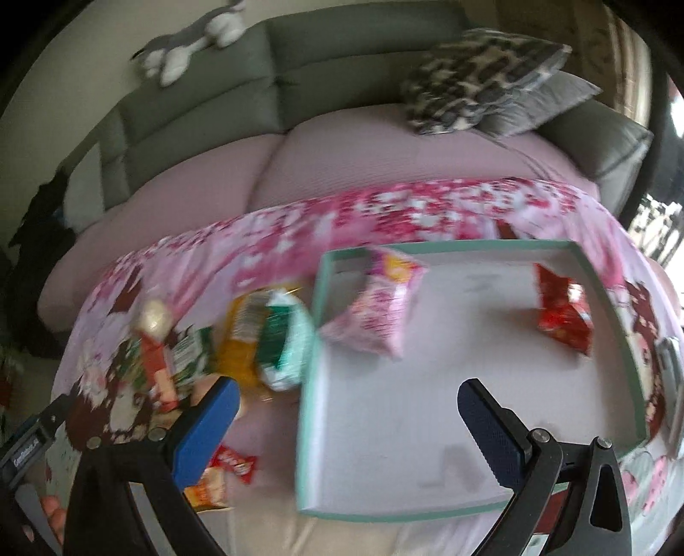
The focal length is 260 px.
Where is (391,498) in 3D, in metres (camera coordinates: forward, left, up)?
(0.148, -0.032, -0.141)

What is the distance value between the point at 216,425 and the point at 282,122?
990 millimetres

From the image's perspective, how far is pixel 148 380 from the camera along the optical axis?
186 mm

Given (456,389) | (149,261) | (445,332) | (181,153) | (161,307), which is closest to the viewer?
(456,389)

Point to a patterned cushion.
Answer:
(479,77)

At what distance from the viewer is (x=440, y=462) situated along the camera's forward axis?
0.157 metres

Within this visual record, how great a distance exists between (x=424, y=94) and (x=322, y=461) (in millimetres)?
630

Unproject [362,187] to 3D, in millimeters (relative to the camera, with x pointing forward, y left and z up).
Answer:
(387, -25, 180)

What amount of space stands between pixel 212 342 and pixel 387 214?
260 mm

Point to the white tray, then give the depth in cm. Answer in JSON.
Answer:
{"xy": [406, 427], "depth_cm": 17.8}

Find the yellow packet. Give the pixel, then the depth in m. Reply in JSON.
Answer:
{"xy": [241, 338], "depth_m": 0.198}

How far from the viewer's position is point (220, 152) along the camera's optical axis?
2.234ft

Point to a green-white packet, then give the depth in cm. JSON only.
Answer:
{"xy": [287, 342], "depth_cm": 18.1}

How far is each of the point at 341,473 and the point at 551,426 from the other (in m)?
0.172

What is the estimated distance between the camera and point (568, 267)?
0.723ft

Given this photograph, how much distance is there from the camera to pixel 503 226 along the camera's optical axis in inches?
11.06

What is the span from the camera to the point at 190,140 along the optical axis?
28.53 inches

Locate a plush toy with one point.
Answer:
(193, 38)

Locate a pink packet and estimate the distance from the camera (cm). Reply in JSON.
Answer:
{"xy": [376, 312], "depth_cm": 20.0}

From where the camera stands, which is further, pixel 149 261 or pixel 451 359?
pixel 149 261

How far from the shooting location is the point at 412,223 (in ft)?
0.994

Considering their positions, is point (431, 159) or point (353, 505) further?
point (431, 159)

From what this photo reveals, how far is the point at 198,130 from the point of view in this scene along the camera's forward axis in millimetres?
713
